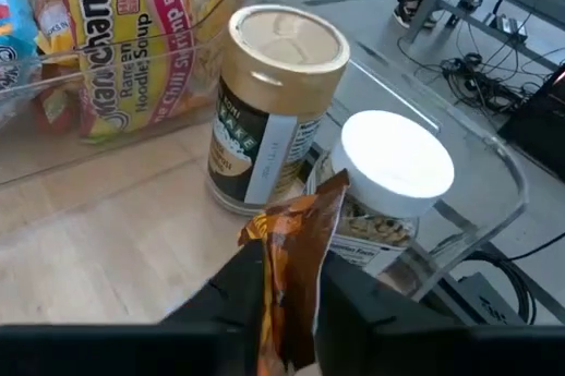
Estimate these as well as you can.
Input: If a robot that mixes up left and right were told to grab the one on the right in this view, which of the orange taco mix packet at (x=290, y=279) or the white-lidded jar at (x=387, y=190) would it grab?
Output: the orange taco mix packet
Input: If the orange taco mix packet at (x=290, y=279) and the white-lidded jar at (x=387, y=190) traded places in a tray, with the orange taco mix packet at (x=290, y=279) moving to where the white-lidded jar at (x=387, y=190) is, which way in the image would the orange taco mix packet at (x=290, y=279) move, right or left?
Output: right
